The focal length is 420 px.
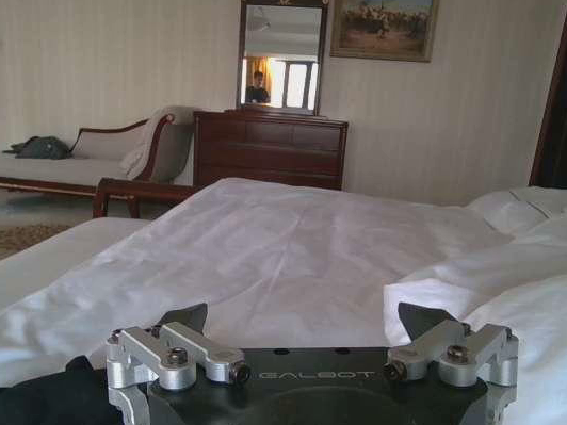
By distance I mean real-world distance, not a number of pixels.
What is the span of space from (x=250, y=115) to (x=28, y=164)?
1.74m

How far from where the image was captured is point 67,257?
1.28 metres

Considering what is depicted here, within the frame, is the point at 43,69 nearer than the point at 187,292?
No

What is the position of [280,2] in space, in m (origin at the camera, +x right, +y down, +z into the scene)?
(-0.021, -1.627, 3.246)

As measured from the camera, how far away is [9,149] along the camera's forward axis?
3548 mm

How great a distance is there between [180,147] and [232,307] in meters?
2.81

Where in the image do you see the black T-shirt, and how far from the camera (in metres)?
[12,423], 0.351 metres

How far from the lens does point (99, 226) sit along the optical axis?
5.216 ft

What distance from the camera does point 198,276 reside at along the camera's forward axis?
762 mm

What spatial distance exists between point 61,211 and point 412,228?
2.98 meters

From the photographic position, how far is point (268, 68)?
340.2 centimetres

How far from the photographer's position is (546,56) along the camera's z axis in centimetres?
318.1

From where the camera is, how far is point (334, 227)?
3.759 feet

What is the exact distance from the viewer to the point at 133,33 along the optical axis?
3.48 meters

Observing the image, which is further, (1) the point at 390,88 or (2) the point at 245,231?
(1) the point at 390,88

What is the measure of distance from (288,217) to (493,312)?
0.84 meters

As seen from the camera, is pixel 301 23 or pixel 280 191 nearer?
pixel 280 191

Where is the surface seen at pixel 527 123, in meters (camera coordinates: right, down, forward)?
(1.915, -0.705, 3.293)
